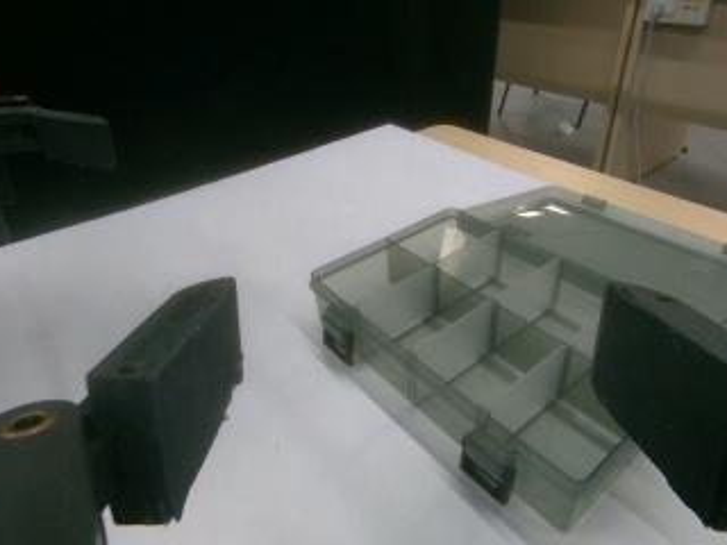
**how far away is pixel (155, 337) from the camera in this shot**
0.07 m

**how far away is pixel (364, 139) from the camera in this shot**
0.61 m

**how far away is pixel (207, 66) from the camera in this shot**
0.93 m

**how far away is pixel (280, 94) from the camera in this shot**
1.06 m

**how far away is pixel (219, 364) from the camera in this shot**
0.08 m

